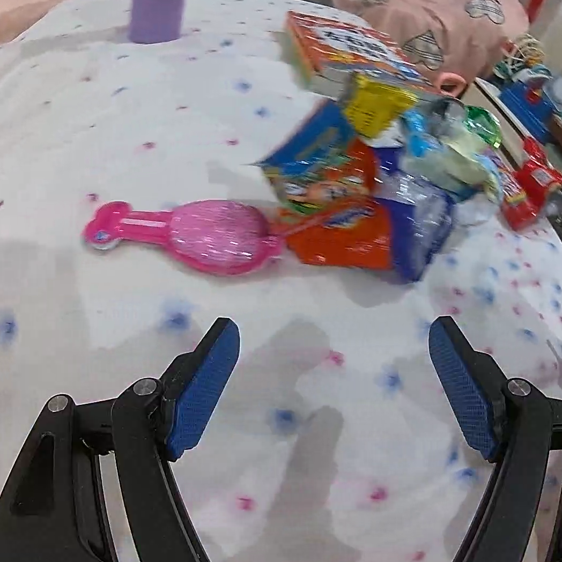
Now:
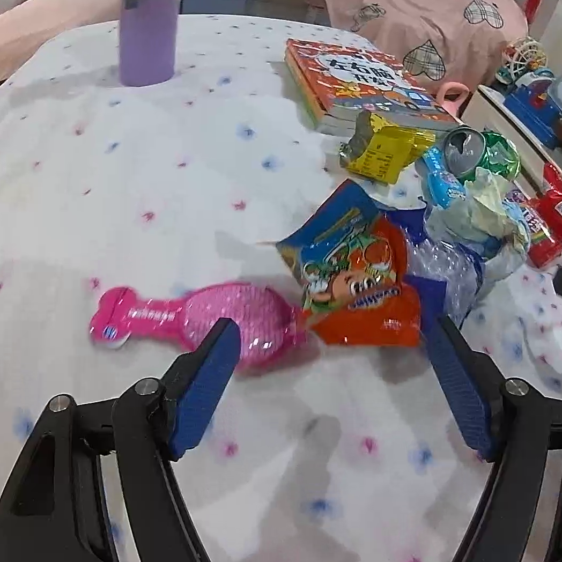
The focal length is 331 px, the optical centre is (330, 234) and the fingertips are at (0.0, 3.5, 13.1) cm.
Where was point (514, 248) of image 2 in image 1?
[485, 196]
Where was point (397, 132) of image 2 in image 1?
[381, 89]
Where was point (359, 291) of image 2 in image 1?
[335, 198]
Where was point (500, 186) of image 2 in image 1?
[475, 142]
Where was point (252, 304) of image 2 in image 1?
[235, 215]
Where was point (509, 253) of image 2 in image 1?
[481, 201]
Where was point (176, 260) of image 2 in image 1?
[169, 182]
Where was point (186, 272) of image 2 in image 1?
[177, 192]
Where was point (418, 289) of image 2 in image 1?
[388, 212]
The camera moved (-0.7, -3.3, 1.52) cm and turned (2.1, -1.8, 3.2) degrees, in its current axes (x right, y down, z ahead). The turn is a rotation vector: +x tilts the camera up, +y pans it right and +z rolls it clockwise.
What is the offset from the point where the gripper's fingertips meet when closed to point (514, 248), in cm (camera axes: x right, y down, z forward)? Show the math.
In image 1: (485, 196)
Lens distortion: too large to triangulate
Depth by eye ≈ 18.8 cm
Right of the camera ≈ 11.8 cm
Down from the camera ≈ 0.9 cm
Offset = (right, down, depth) - fingertips = (11.8, 0.9, 18.8) - (0.0, 3.5, 13.1) = (11.8, -2.6, 5.7) cm
Between the fingers? no
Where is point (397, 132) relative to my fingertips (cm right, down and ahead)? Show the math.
In image 1: (381, 89)
Lens distortion: too large to triangulate
Depth by eye ≈ 22.3 cm
Right of the camera ≈ 4.8 cm
Down from the camera ≈ -7.2 cm
Offset = (right, down, depth) - fingertips = (4.8, -7.2, 22.3) - (0.0, 3.5, 13.1) = (4.8, -10.7, 9.2) cm
Between the fingers? no
